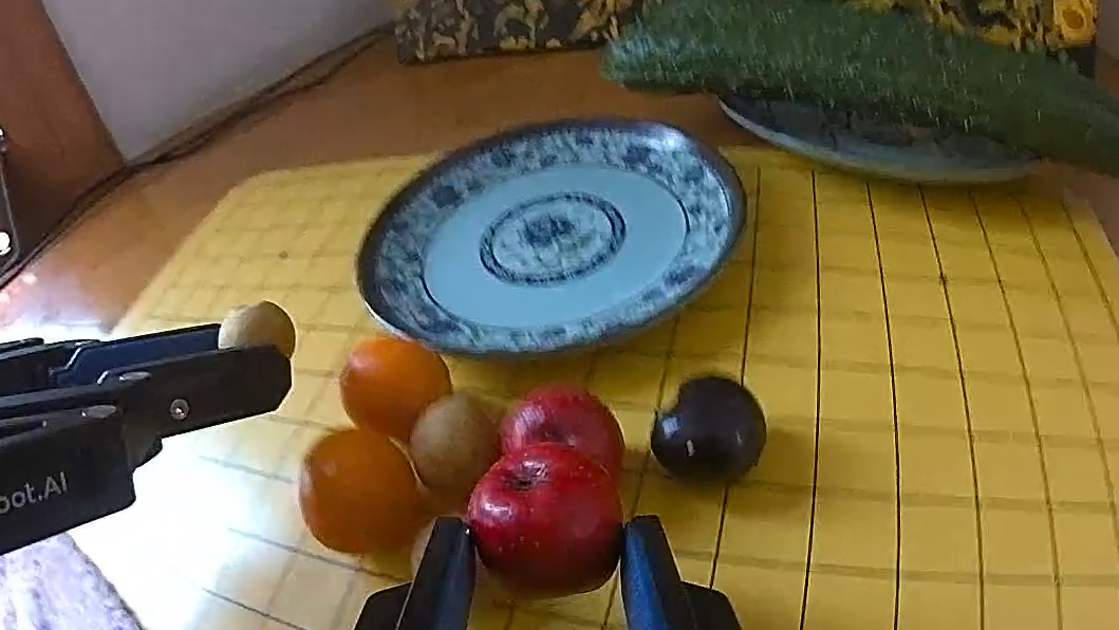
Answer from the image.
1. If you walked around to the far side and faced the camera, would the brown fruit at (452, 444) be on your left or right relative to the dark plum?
right
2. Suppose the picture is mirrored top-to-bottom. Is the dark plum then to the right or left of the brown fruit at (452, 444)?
right
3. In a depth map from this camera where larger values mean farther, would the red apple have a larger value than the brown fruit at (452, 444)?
no
